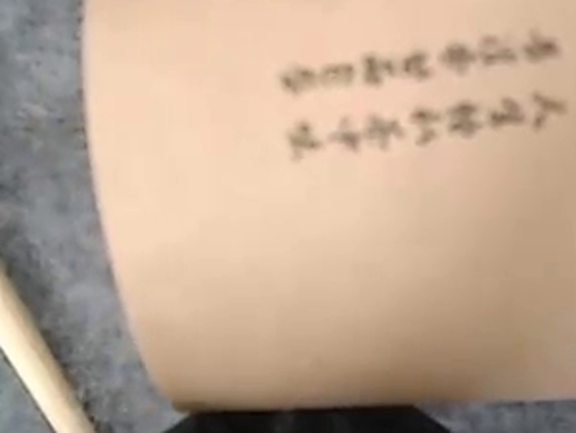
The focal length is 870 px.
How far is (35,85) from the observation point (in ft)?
0.422

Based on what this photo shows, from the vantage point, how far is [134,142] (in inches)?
3.57

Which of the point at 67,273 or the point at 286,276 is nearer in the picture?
the point at 286,276

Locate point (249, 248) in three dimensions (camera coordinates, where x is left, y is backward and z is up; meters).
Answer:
(0.004, -0.088, -0.003)

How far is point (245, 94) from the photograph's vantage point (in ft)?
0.282

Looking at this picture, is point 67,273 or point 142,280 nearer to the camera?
point 142,280

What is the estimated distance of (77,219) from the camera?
13.1 centimetres

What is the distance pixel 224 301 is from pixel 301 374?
0.013m

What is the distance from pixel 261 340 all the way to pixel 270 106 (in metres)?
0.025

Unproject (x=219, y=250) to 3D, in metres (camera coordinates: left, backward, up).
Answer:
(0.007, -0.089, -0.003)

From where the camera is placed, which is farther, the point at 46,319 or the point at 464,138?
the point at 46,319

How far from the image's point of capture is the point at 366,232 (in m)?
0.084

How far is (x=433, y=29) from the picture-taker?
80 mm

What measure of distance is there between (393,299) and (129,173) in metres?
0.030

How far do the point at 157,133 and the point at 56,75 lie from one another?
4.6 cm

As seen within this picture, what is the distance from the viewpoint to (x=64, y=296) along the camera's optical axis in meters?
0.131

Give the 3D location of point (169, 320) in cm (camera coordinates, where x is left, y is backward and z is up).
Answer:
(1.3, -9.5, -1.1)

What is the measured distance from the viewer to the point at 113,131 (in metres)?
0.091

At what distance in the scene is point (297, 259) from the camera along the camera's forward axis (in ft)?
0.285

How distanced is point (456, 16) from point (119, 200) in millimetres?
39
